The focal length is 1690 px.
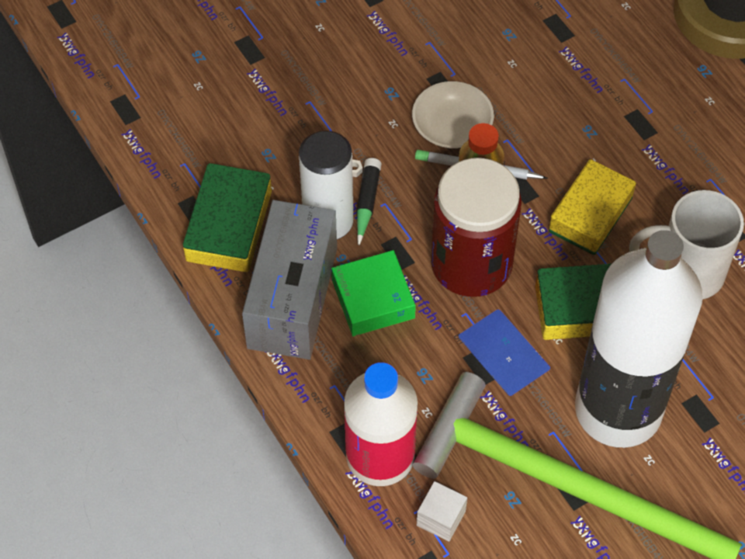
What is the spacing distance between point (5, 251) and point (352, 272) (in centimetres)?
113.1

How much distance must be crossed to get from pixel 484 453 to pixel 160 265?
45.55 inches

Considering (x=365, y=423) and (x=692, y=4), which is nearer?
(x=365, y=423)

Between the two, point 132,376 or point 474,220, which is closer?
point 474,220

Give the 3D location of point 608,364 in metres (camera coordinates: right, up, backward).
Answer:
(0.215, -0.078, -1.547)

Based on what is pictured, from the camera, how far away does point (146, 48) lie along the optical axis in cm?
192.0

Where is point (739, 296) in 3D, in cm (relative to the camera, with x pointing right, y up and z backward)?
(38.0, -1.8, -175.8)

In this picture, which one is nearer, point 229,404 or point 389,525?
point 389,525

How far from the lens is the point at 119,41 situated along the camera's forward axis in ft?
6.316

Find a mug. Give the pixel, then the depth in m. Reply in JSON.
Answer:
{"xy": [705, 230], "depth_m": 1.762}

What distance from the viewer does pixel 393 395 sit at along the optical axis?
5.040 ft

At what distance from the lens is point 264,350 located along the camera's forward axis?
1.722 m

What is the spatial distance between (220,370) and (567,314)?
1.004 metres

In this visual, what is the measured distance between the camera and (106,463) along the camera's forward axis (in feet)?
8.301

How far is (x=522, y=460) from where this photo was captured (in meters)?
1.639

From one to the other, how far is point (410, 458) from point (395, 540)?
0.080m

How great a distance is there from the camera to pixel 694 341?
5.679 feet

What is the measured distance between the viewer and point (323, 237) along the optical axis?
1.704 m

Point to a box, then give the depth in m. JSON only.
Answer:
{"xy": [290, 279], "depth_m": 1.680}
